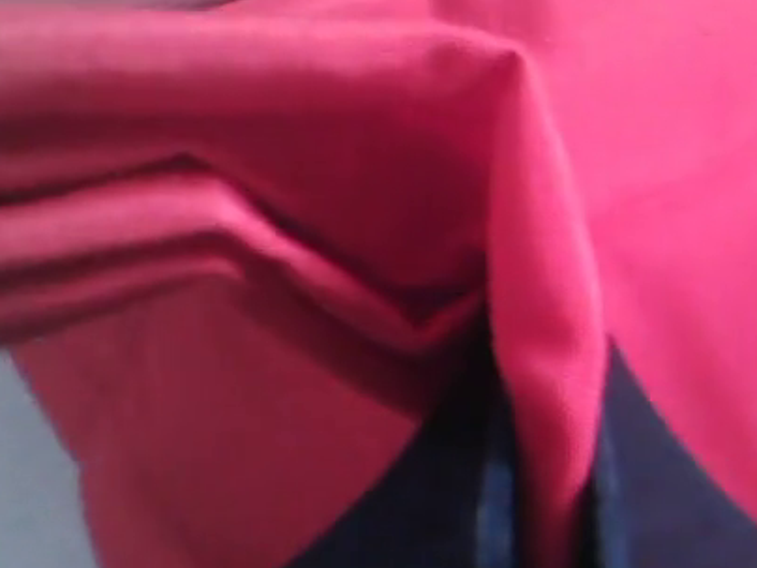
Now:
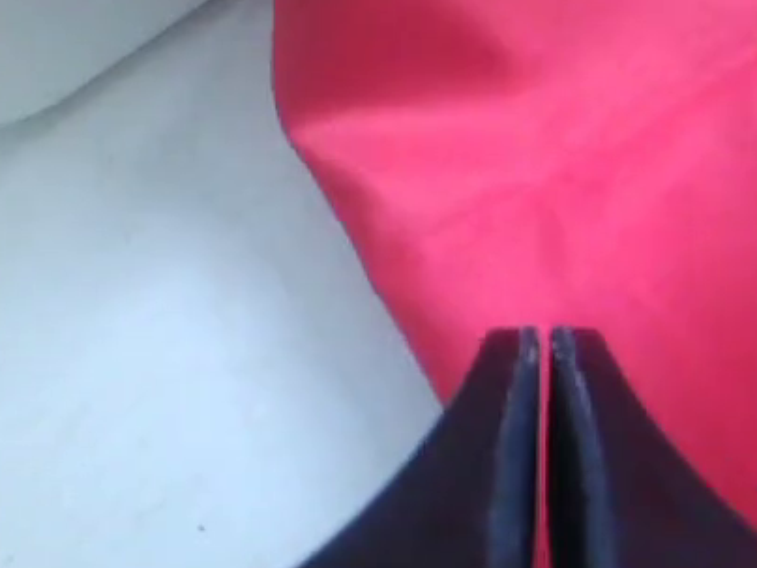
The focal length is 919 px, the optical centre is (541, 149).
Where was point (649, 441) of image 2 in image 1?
on the gripper
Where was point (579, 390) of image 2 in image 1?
on the gripper
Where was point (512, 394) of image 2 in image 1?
on the gripper
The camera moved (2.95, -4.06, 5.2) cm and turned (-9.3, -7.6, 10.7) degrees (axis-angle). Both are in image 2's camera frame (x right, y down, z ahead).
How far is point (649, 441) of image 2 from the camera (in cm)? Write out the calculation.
In image 1: it moves with the camera, so can't triangulate
Estimated depth ≈ 8.8 cm
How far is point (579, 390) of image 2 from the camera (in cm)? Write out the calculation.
In image 1: it moves with the camera, so can't triangulate
Estimated depth ≈ 9.7 cm
